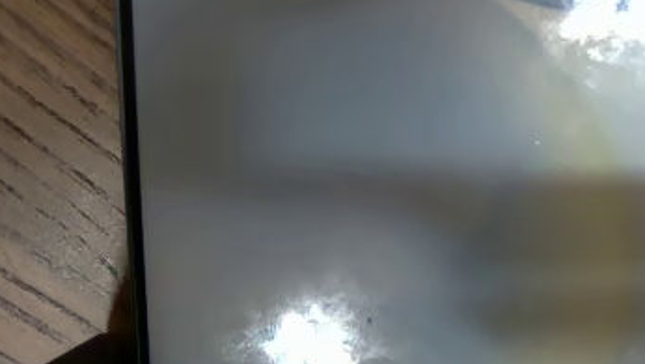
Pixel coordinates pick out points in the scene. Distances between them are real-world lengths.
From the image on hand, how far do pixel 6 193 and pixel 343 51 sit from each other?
5.4cm

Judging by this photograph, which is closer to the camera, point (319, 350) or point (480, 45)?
point (480, 45)

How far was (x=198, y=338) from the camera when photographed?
94 mm

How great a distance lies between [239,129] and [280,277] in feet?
0.073

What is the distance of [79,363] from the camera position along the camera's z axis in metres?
0.087

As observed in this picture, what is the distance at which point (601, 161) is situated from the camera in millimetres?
76

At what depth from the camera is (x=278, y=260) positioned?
0.087m

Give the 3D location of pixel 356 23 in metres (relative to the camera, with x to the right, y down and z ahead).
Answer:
(0.004, -0.019, 0.073)

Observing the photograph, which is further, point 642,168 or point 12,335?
point 12,335

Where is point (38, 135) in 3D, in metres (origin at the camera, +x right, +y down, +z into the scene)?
(-0.039, -0.007, 0.088)

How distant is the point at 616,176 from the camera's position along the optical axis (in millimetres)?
77

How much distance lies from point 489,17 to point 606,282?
1.64 inches

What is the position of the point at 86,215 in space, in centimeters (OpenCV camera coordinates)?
(-3.4, 0.5, 9.2)

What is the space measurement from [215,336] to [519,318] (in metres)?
0.045

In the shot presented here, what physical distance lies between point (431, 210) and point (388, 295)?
15 millimetres

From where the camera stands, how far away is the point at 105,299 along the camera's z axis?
9.8cm

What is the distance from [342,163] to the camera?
0.263 ft

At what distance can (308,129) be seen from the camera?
79 mm

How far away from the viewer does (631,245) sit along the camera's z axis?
80 millimetres
